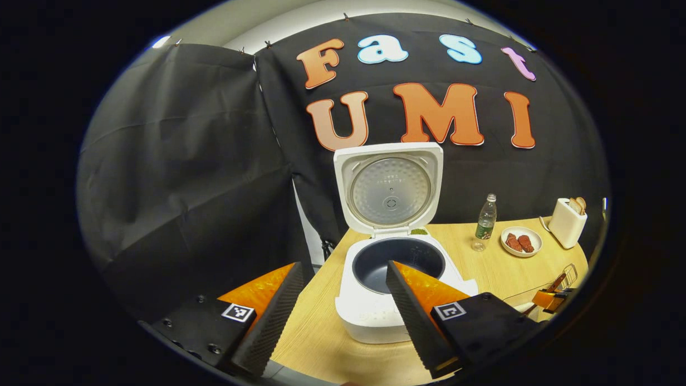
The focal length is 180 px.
(1) Which is the far one, point 324,258 or point 388,199?
Solution: Point 324,258.
(2) Checking: how far is point 219,191 from my camera right now?
Solution: 0.607 meters.
(3) how far apart point 219,191 and point 367,187
Solution: 0.595 meters.
(4) Is the camera closer to point 382,92 than to point 440,273?
Solution: No.
(5) please estimate depth for point 367,187
Solution: 0.421 meters.
(6) More than 0.55 meters between the camera and point 402,205?
Solution: No.
(7) Point 440,273 is how far from point 388,199?
Solution: 0.234 meters.
